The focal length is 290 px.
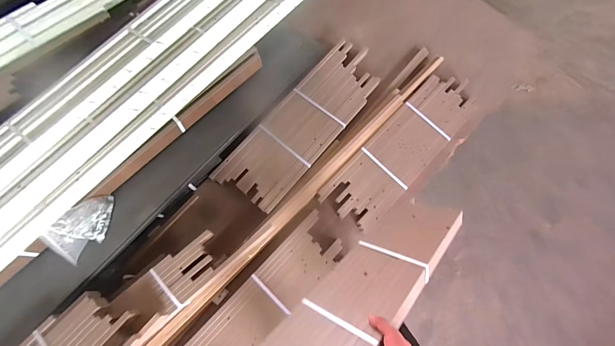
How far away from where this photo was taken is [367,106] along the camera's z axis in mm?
1354

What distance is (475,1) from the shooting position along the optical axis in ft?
5.33

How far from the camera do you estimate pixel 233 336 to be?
1.05 m

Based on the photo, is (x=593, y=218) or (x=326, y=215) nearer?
(x=326, y=215)

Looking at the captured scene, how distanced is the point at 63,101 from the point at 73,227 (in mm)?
396

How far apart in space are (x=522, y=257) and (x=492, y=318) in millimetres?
319

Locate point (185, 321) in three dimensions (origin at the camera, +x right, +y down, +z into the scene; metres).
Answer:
(-0.444, 0.542, 1.072)

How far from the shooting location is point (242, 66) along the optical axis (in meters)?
1.17

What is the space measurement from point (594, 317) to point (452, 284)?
2.313 feet

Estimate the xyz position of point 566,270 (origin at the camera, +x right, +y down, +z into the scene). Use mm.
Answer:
(1232, 463, 1401)

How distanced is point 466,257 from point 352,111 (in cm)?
83.1

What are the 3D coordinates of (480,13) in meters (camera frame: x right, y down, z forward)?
(0.959, -0.883, 1.632)

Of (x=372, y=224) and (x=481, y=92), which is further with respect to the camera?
(x=481, y=92)

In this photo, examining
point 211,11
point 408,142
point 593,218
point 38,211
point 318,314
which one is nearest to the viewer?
point 318,314

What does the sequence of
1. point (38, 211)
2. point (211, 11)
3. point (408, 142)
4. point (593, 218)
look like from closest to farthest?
point (38, 211) → point (211, 11) → point (408, 142) → point (593, 218)

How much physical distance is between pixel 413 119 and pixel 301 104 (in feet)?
1.67

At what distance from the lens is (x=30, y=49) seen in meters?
0.97

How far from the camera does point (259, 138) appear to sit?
4.085ft

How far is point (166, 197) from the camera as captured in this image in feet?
3.60

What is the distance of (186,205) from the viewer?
1213mm

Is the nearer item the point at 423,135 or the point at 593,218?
the point at 423,135

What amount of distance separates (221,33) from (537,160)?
1628mm

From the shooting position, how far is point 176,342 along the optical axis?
1055mm
